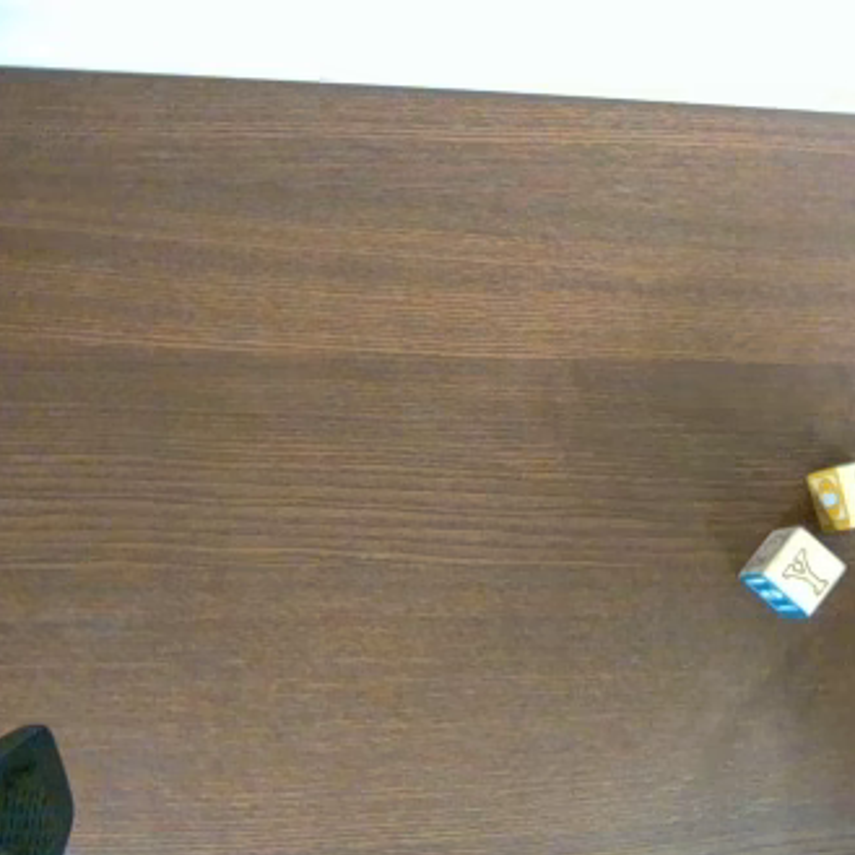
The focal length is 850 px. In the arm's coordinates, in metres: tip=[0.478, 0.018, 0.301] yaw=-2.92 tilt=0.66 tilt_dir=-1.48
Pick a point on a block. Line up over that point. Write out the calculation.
Block: at (793, 570)
Where the gripper would land: (413, 671)
Error right in the picture ≈ 0.176 m
Error up in the picture ≈ 0.048 m
Picture right, in the arm's axes = (cos(yaw), sin(yaw)) = (cos(-2.92), sin(-2.92)) = (-0.976, -0.220)
Picture up, in the arm's axes = (-sin(yaw), cos(yaw)) = (0.220, -0.976)
Move = error right × picture right + error up × picture up = 0.176 × (-0.976, -0.220) + 0.048 × (0.220, -0.976) = (-0.161, -0.086) m
New position = tip + move = (0.478, 0.018) + (-0.161, -0.086) = (0.317, -0.068) m
Distance to move = √((-0.161)² + (-0.086)²) = 0.183 m
Lined up already (within 0.02 m)? 0.183 ≥ 0.02, so no
